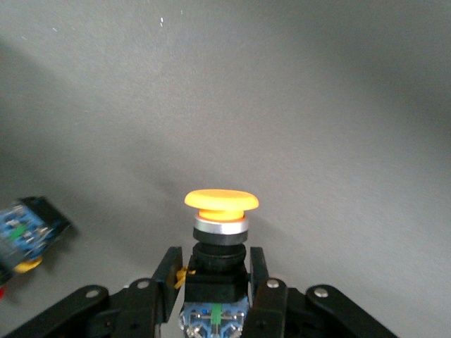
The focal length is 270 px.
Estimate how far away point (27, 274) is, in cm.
21.3
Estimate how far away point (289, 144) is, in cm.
21.9
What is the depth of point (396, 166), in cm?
22.1
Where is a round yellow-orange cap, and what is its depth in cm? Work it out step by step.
Location: (220, 204)
Edge pixels: (188, 205), (258, 205)
Size in the image = 258 - 188 = 70 px
Physical size ≈ 3.7 cm
Distance from the camera = focal length × physical size / size in the image = 270 × 3.7 / 70 = 14.3 cm
